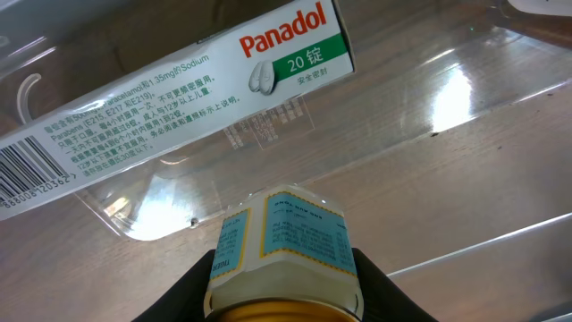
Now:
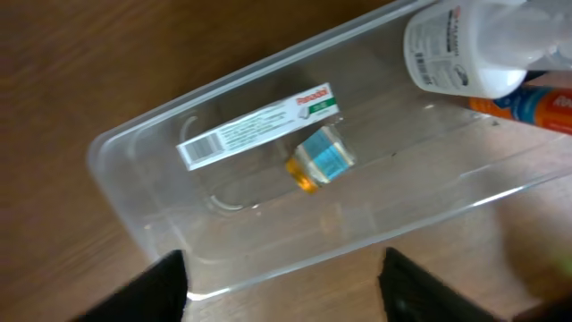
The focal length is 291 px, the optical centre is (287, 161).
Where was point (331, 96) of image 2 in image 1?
[333, 29]
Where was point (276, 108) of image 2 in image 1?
[188, 67]
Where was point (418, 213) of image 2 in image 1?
[448, 217]
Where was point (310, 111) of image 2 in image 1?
[279, 73]
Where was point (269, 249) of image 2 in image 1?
hidden
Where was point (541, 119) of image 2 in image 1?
out of view
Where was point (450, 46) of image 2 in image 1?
out of view
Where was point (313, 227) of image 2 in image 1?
hidden
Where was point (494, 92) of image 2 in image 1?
out of view
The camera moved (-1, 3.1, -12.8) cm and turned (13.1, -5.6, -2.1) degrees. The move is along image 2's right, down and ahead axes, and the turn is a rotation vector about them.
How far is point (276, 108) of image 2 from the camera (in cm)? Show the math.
In image 1: (188, 67)
Lens distortion: small
With the camera's turn undone = (188, 67) rotated by (-13.1, 5.6, 2.1) degrees = (225, 135)
Shift in x = 225 - 276 = -51 px
Pixels from centre = 225 - 287 = -62 px
Depth = (focal length · move right - pixels from centre · move ahead) / shift = (291 · (-1) - (-62) · (-12.8)) / (-51) = (-291 - 793.6) / (-51) = -1084.6 / (-51) = 21.3 cm
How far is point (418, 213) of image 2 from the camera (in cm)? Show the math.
In image 1: (448, 217)
Lens distortion: small
With the camera's turn undone = (448, 217) rotated by (-13.1, 5.6, 2.1) degrees = (499, 305)
Shift in y = 305 - 213 = 92 px
Pixels from centre = 305 - 161 = 144 px
Depth = (focal length · move down - pixels from centre · move ahead) / shift = (291 · 3.1 - 144 · (-12.8)) / 92 = (902.1 - (-1843.2)) / 92 = 2745.3 / 92 = 29.8 cm
